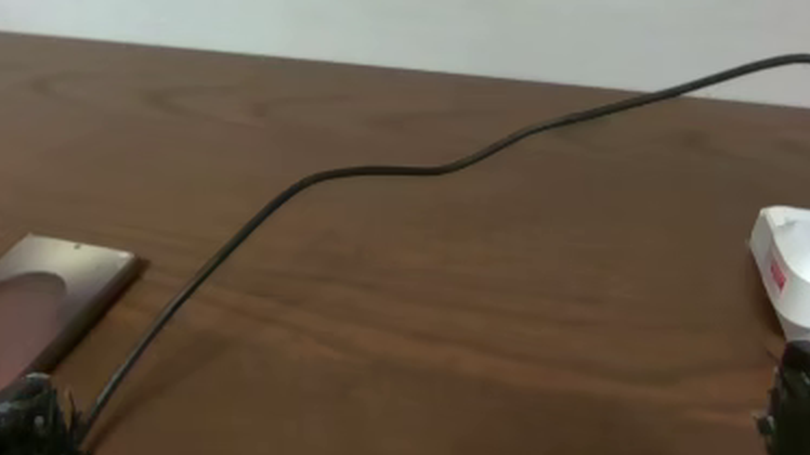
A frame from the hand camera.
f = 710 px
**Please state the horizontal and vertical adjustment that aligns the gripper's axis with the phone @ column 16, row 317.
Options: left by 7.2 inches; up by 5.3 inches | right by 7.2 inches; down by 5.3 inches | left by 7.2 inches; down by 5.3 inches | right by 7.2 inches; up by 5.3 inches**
left by 7.2 inches; down by 5.3 inches

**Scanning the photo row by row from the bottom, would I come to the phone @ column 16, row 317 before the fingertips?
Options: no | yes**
no

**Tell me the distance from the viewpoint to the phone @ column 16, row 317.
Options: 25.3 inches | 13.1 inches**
13.1 inches

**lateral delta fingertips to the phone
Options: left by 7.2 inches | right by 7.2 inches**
left by 7.2 inches

